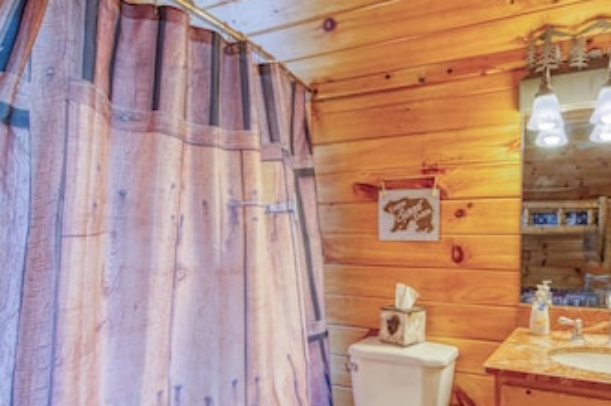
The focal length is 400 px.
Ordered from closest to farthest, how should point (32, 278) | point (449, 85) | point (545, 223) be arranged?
point (32, 278), point (545, 223), point (449, 85)

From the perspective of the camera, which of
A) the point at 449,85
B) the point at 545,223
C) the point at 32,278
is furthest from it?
the point at 449,85

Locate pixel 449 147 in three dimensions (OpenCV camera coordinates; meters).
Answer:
(0.61, -0.23, 1.59)

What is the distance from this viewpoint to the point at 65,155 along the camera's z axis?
112 centimetres

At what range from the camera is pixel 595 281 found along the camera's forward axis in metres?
1.20

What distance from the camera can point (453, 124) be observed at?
1.60 metres

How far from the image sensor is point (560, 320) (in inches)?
47.9

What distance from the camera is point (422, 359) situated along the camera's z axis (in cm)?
132

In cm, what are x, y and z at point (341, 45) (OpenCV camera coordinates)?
(18, -61, 171)

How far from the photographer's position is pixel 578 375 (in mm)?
788

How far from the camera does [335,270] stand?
6.23 feet

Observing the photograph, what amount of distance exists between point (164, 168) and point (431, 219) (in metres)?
0.96

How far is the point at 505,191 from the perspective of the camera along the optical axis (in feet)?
4.70

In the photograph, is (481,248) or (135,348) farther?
(481,248)

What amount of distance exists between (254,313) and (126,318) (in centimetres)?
38

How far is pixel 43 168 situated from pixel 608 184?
1.66m

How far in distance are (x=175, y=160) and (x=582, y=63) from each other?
1382 mm

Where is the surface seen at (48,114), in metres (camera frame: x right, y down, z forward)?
(-0.53, -0.18, 1.14)

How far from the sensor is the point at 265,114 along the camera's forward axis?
165 cm

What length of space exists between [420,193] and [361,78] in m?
0.58

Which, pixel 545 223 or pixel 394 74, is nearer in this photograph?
pixel 545 223

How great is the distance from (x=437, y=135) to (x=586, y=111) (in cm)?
58
